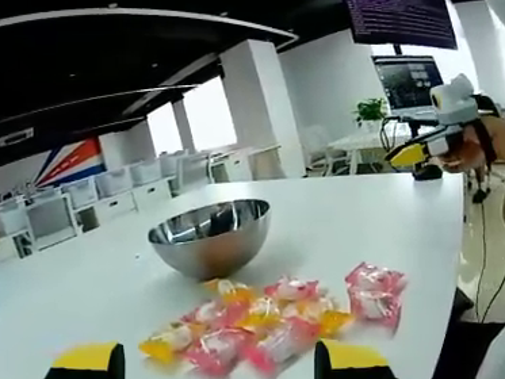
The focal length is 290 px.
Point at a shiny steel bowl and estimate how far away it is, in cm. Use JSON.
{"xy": [209, 241], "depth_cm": 36.1}
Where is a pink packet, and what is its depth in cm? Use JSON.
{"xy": [374, 286], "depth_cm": 27.8}
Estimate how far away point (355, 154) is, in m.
2.229
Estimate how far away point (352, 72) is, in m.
4.016
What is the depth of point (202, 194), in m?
1.309
